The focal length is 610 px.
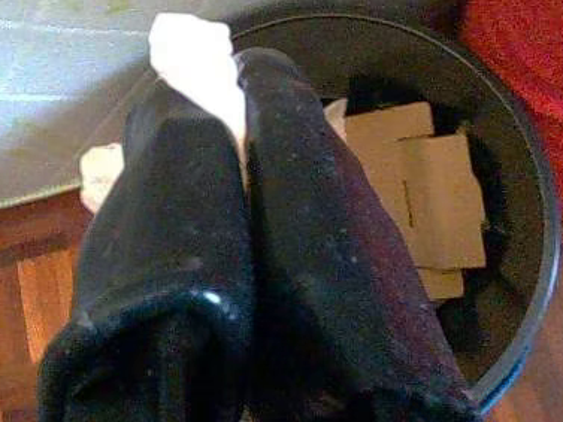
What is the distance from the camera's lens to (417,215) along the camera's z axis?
0.50m

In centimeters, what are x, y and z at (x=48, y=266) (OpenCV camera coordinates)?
(-29.2, 7.0, 73.5)

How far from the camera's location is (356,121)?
1.686ft

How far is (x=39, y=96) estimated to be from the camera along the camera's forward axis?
456mm

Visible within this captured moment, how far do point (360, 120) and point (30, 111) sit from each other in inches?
10.89

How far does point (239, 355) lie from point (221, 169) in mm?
19

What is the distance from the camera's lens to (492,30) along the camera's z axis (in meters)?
0.38

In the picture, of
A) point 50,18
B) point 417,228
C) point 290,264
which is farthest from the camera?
point 417,228

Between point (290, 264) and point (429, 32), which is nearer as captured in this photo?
point (290, 264)

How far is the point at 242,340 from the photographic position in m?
0.06

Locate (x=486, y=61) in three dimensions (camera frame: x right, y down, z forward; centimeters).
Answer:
(13.4, -9.9, 40.6)

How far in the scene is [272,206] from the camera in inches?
2.45

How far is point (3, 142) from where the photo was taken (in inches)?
20.85

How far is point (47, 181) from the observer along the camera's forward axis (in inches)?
27.32

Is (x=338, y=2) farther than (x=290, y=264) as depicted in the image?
Yes

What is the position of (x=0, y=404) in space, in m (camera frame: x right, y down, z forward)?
(-0.350, 0.242, 0.737)

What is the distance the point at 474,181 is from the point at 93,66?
29.7cm

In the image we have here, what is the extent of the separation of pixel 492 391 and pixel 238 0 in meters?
0.30

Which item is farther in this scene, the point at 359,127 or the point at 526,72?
the point at 359,127

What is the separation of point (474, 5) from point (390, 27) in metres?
0.05

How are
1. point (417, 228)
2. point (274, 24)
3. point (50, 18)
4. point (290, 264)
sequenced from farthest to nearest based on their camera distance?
point (417, 228) → point (274, 24) → point (50, 18) → point (290, 264)

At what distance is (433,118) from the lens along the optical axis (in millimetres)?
482
